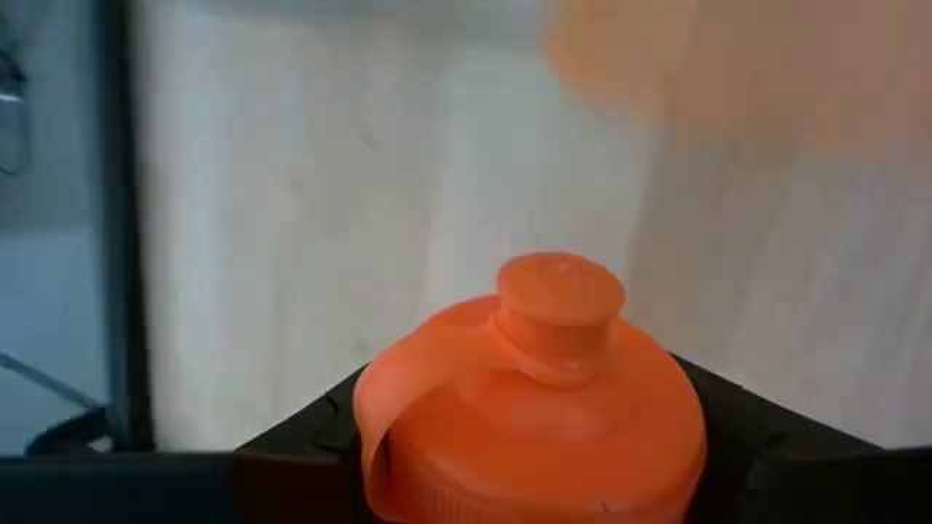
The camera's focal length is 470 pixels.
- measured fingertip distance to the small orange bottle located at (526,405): 3.8 cm
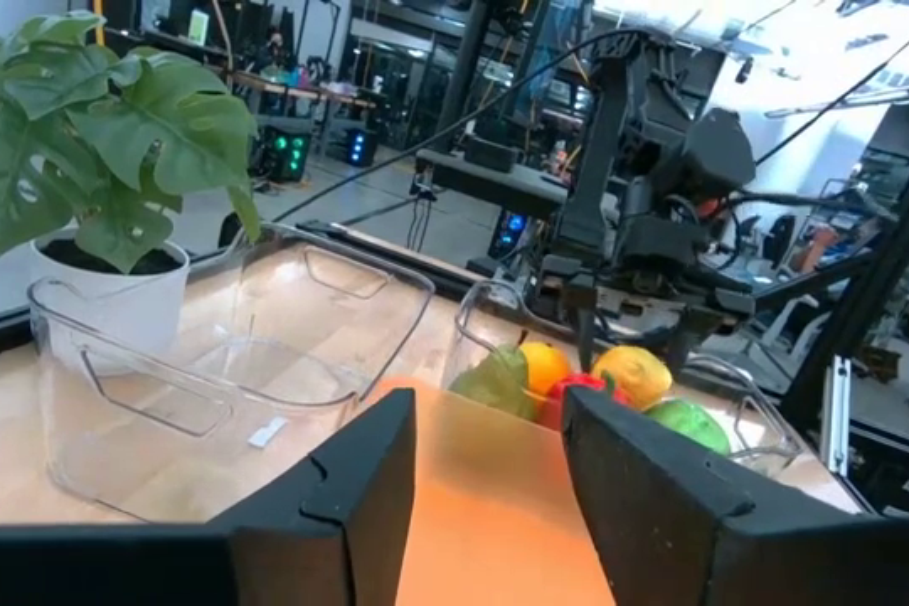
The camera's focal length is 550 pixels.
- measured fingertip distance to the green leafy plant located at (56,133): 28.7 cm
